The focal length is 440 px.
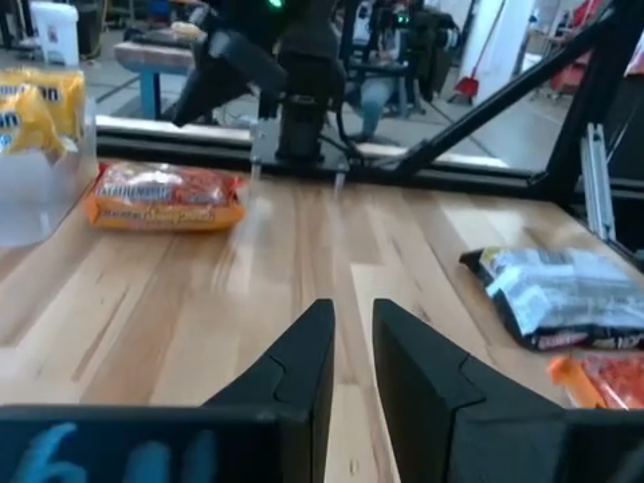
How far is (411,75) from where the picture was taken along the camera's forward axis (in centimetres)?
159.3

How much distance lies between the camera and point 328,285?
0.363m

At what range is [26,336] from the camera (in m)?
0.270

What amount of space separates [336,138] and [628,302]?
1.276 ft

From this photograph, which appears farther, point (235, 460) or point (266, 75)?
point (266, 75)

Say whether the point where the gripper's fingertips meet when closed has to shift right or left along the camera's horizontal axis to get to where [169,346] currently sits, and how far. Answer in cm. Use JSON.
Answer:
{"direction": "left", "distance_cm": 10.7}

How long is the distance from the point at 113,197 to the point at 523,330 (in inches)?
13.76

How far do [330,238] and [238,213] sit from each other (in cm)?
9.5

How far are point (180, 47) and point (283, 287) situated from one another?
4.735ft

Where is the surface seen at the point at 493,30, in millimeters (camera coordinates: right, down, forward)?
(2008, -2481, 5099)

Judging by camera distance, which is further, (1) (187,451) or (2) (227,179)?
(2) (227,179)

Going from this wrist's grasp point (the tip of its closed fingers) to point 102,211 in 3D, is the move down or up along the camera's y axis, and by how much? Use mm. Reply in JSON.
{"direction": "up", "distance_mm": 46}

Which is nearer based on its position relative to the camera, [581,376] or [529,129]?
[581,376]

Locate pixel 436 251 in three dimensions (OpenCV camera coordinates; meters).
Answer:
(0.115, 0.010, 0.437)

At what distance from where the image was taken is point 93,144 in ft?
1.538

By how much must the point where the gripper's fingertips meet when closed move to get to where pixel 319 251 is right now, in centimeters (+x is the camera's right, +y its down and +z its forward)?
(-1.1, -1.1, 30.1)

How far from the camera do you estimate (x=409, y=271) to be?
0.399 meters

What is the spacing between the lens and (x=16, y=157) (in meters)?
0.321

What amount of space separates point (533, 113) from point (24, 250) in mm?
5270

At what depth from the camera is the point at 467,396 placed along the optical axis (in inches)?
2.41

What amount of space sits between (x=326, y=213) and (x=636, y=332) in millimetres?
298

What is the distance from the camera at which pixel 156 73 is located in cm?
147.2

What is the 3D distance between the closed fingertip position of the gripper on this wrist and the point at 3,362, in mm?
245

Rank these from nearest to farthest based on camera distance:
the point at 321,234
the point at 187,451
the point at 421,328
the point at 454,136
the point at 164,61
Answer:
the point at 187,451 → the point at 421,328 → the point at 321,234 → the point at 454,136 → the point at 164,61

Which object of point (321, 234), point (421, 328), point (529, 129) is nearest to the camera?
point (421, 328)

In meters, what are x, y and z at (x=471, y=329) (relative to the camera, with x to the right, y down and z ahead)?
(0.115, 0.068, 0.334)

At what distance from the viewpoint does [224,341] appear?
28.9 centimetres
